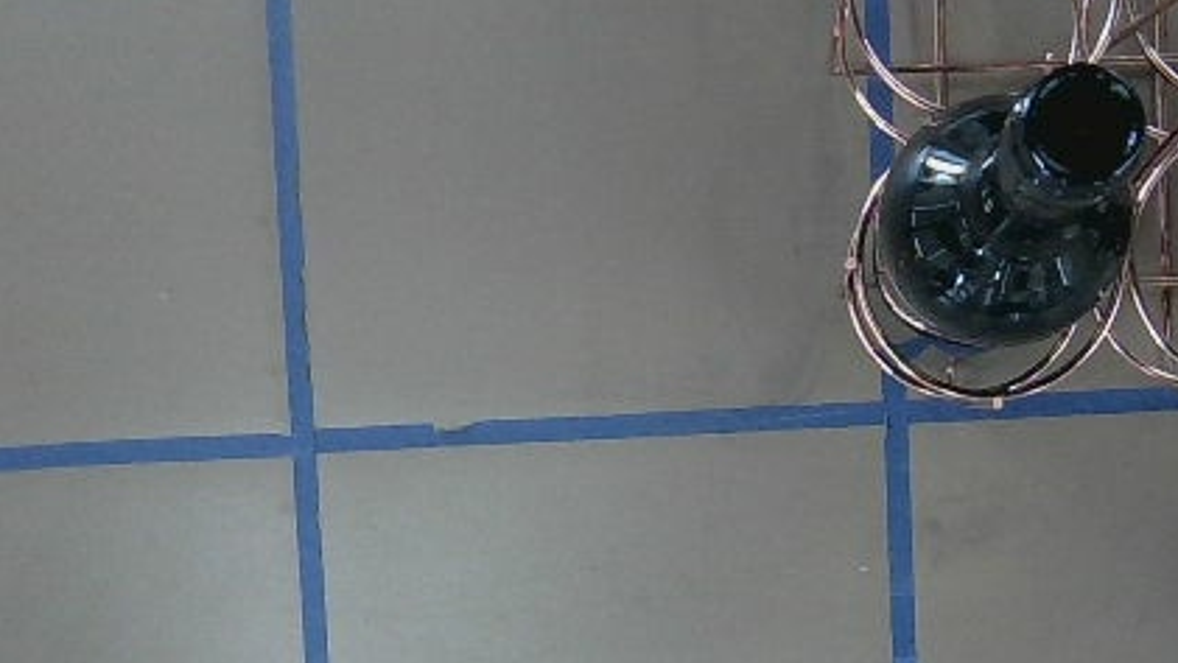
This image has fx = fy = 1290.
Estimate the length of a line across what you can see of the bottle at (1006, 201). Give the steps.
Real size: about 7.0 cm
Endpoints: (884, 185), (1131, 218)
Apparent size = sqrt((1131 - 884)^2 + (218 - 185)^2) = 249 px
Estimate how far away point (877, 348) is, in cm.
51.2
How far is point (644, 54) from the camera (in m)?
0.521
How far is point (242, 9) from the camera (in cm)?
52.3
